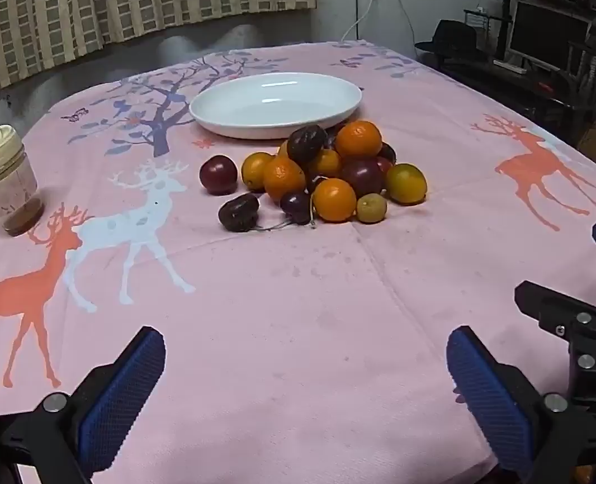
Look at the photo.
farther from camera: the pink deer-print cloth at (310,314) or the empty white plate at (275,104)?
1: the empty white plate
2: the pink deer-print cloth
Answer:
1: the empty white plate
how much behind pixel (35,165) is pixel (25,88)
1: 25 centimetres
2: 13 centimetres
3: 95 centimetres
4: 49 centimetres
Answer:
4: 49 centimetres
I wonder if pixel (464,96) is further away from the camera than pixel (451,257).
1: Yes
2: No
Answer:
1: Yes
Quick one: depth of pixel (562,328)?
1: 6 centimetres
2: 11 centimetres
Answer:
2: 11 centimetres
